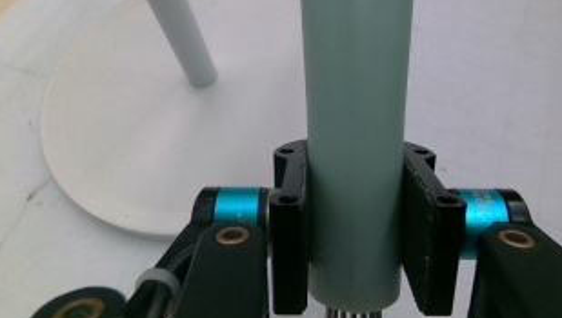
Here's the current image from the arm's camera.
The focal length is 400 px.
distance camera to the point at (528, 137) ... 22.7 cm
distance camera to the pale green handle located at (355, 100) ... 7.2 cm
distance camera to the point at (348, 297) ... 8.5 cm
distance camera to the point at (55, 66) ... 28.2 cm
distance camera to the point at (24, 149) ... 26.5 cm
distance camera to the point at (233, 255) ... 6.3 cm
